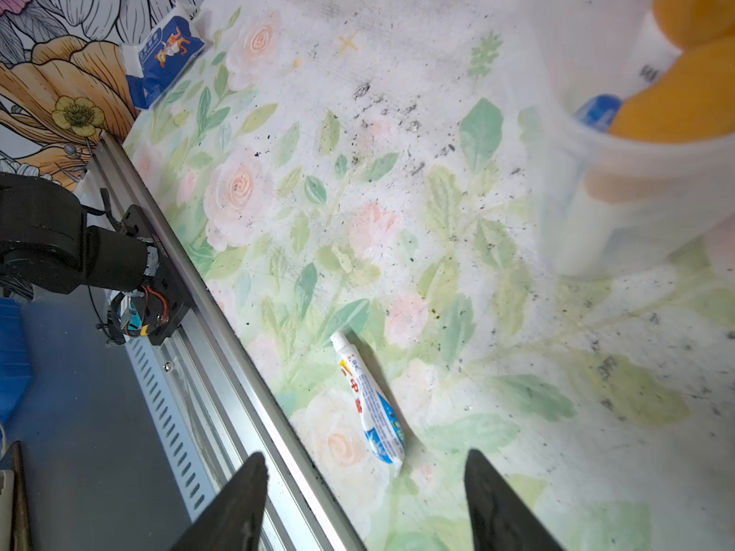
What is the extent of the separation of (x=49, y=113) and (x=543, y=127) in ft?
2.25

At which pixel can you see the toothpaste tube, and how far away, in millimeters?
(372, 405), 213 millimeters

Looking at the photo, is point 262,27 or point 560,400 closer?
point 560,400

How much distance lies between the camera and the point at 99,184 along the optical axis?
19.39 inches

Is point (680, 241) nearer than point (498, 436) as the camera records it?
Yes

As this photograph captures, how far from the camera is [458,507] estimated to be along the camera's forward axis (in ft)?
0.63

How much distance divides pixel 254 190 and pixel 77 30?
0.41 metres

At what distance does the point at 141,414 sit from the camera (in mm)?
341

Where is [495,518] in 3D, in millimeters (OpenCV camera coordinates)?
(30, 52, 70)

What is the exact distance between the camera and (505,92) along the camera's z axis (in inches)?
9.05

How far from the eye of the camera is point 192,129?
1.339 ft

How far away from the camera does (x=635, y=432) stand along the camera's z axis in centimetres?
16.3

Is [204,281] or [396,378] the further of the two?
[204,281]

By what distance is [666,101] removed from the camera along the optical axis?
8.3 cm

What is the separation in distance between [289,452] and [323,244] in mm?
168

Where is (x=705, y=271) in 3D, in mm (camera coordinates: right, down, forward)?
(177, -2, 164)

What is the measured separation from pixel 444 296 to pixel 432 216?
0.190 feet

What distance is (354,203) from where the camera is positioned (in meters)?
0.27
